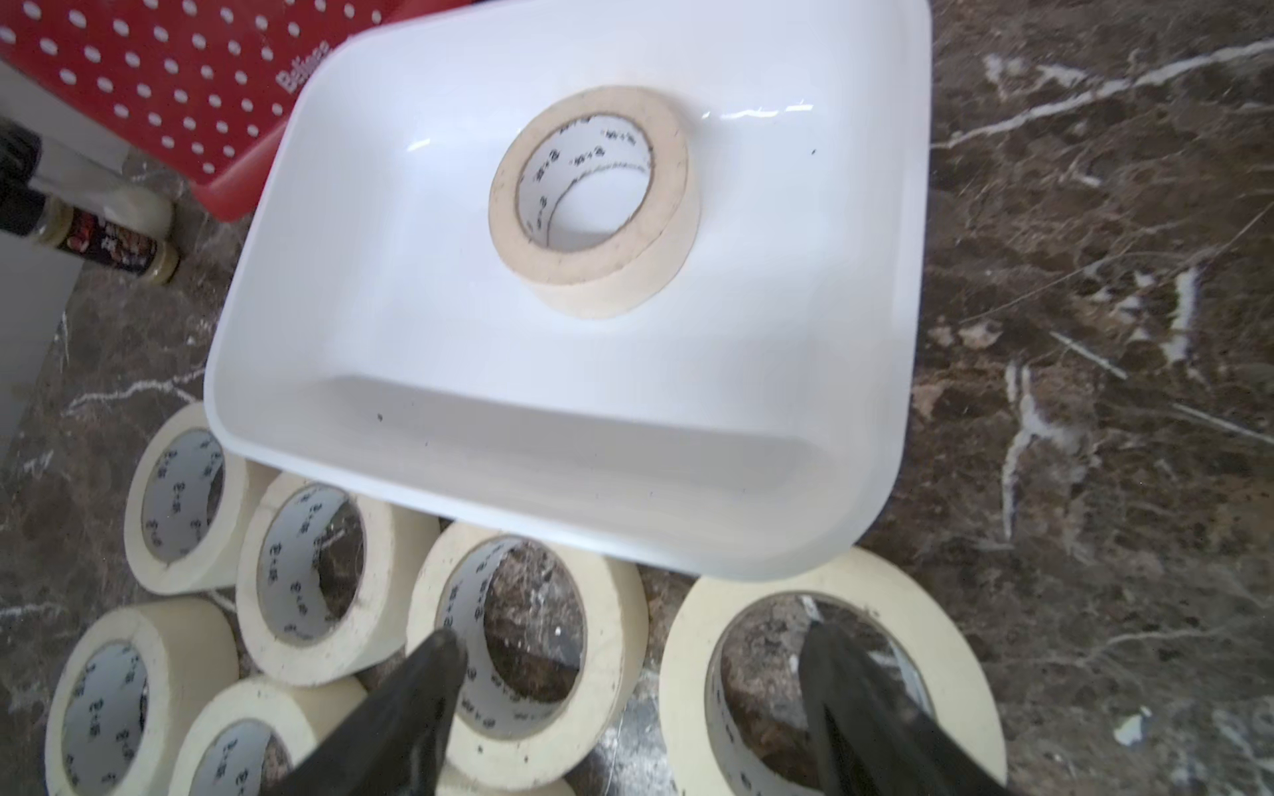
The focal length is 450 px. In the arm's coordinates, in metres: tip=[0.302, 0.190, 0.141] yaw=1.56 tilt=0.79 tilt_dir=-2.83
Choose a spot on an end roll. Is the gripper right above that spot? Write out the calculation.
End roll: pixel (696, 662)
Going straight down, the gripper lands at: (707, 592)
Error right in the image: about -0.006 m
Error up in the image: about -0.025 m
Image right, in the arm's axes = (cos(yaw), sin(yaw)) = (cos(1.56), sin(1.56)) = (0.011, 1.000)
Image up, in the arm's axes = (-sin(yaw), cos(yaw)) = (-1.000, 0.011)
Move = error right * image right + error up * image up = -0.006 * (0.011, 1.000) + (-0.025) * (-1.000, 0.011) = (0.025, -0.006) m
Target = tip + move = (0.302, 0.190) + (0.025, -0.006) = (0.327, 0.184) m
Length of the move = sqrt(0.025^2 + (-0.006)^2) = 0.026 m
Lined up (within 0.02 m)? 0.026 >= 0.02, so no
